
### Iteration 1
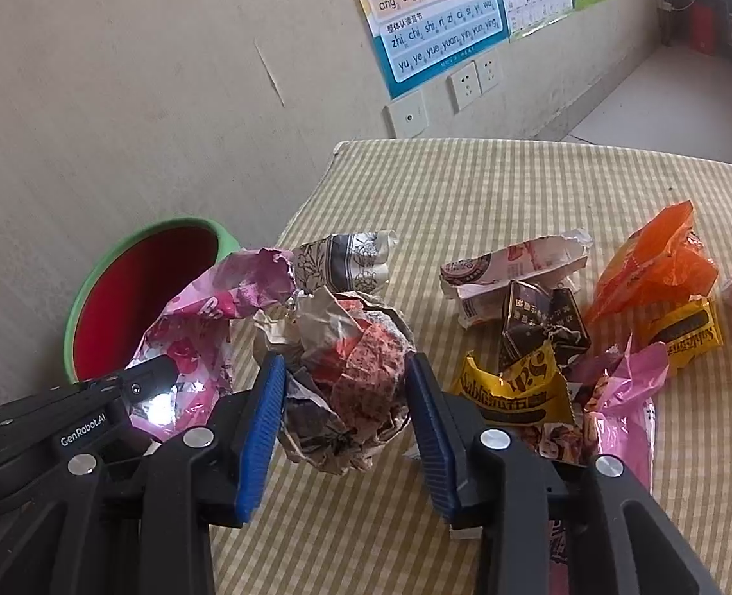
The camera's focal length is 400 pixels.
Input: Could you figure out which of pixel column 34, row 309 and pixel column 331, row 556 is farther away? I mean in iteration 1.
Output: The more distant is pixel column 34, row 309.

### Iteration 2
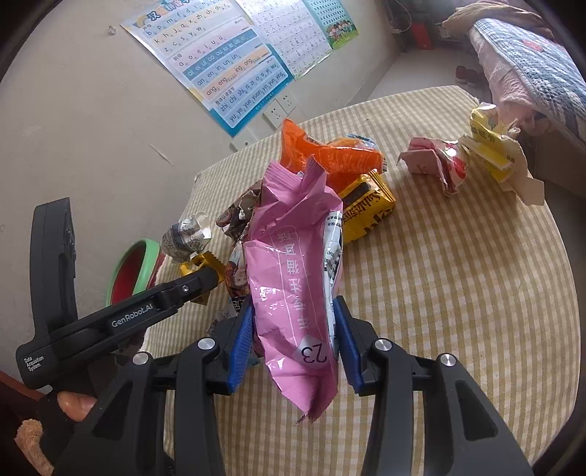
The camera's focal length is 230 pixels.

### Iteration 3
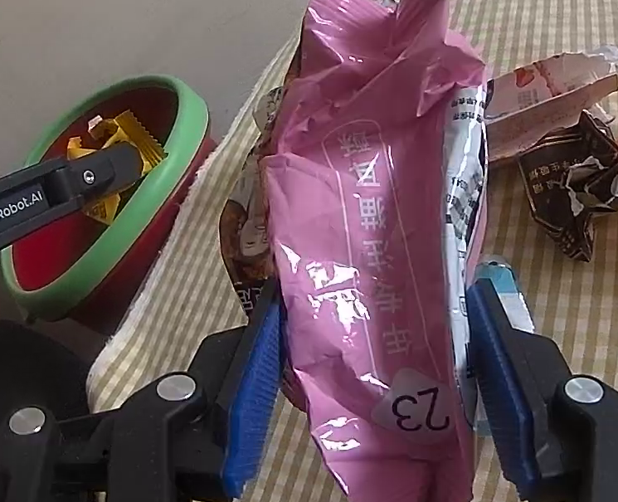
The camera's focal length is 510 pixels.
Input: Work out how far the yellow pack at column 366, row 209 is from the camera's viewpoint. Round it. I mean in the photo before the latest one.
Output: The camera is 17 cm from the yellow pack at column 366, row 209.

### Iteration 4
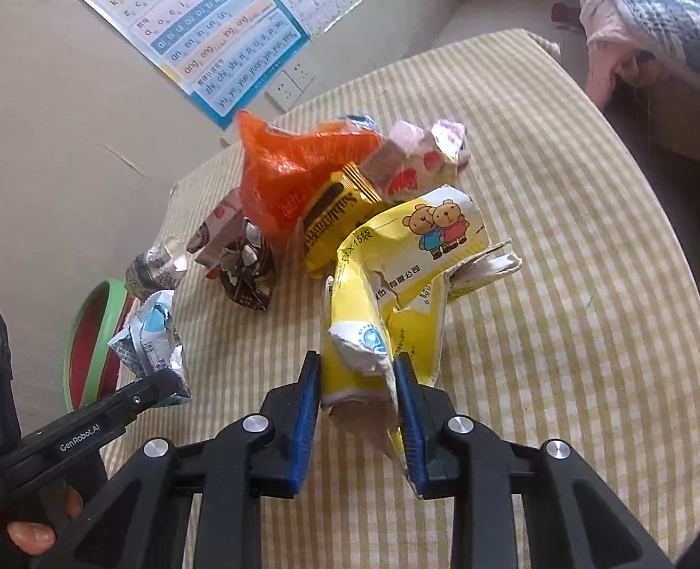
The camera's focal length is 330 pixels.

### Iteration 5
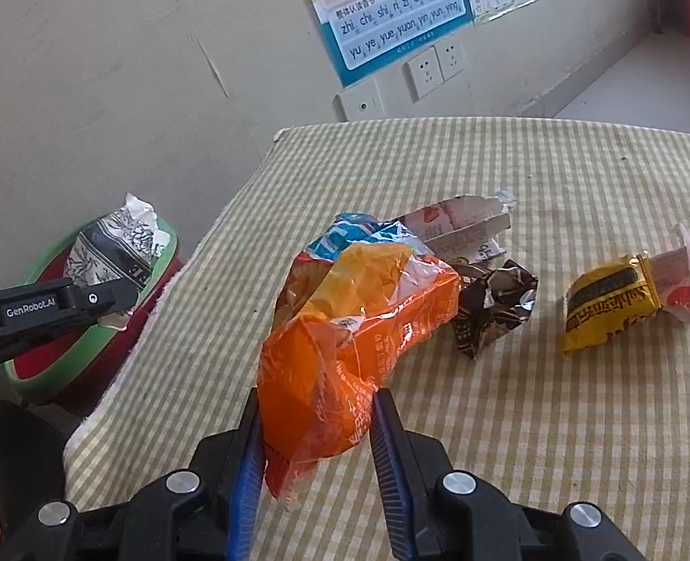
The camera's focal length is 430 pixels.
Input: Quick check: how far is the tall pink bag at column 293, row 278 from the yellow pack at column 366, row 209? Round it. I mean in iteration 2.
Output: approx 9 cm
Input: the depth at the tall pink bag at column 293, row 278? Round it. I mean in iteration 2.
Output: The depth is 11 cm.
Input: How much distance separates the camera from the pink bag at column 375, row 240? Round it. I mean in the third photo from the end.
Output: The camera is 11 cm from the pink bag at column 375, row 240.
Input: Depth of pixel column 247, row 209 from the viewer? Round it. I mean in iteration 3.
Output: I'd estimate 14 cm.
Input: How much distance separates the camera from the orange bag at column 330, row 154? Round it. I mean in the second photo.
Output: I'd say 16 cm.
